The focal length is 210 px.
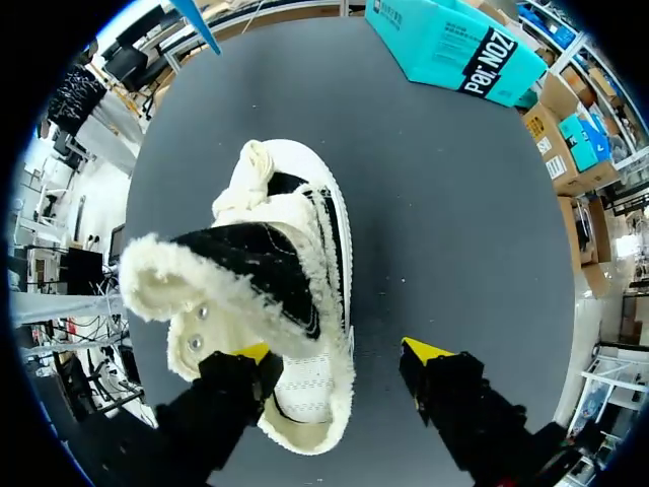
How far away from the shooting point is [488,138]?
0.21m

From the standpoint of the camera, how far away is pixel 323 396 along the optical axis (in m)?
0.15

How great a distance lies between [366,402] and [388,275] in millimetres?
124

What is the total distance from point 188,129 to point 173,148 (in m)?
0.04

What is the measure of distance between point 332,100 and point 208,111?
18.2 cm

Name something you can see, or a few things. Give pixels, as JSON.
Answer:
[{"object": "raised fleecy tongue", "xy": [251, 275]}]

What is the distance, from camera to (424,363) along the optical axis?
72 millimetres

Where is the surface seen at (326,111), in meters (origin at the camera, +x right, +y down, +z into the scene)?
(-0.015, -0.173, 0.206)

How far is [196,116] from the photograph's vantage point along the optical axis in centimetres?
20.9

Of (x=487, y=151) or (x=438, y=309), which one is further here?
(x=487, y=151)

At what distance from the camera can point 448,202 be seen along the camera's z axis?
0.19 m

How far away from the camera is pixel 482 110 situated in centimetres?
21.7

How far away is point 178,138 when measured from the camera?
0.20 metres

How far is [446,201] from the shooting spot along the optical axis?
7.63 inches

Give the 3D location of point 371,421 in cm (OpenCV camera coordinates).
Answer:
(3.3, 16.3, 16.6)

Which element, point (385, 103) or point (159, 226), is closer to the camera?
point (159, 226)

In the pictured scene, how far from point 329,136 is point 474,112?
0.23m

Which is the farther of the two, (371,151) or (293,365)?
(371,151)
